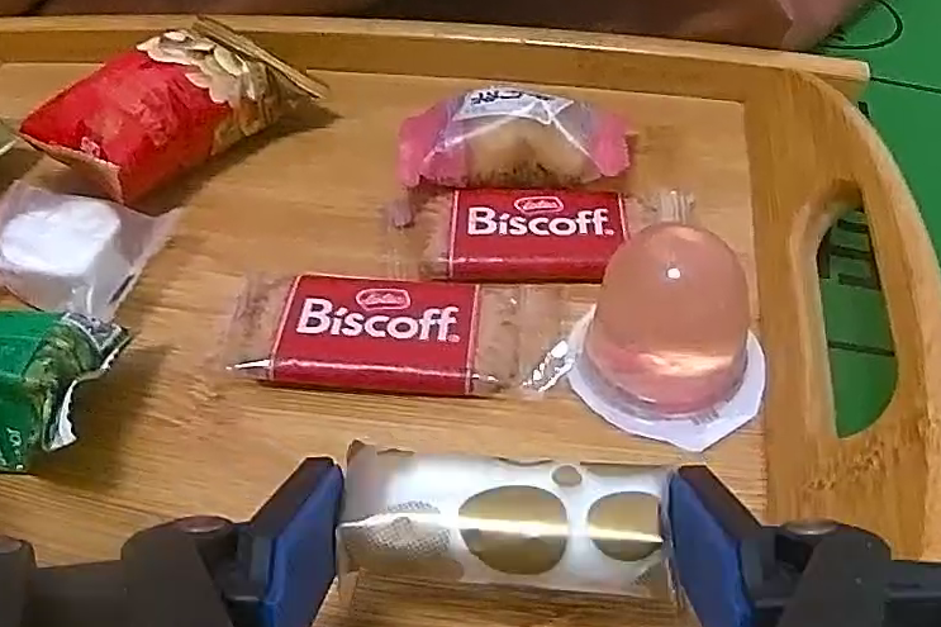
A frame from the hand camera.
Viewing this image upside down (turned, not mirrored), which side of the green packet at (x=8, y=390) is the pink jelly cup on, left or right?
left
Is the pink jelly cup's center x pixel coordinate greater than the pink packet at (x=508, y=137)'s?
yes
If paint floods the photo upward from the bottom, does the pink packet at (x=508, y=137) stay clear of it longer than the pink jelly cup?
yes
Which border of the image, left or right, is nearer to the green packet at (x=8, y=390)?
left
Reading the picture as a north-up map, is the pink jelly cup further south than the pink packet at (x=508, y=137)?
yes
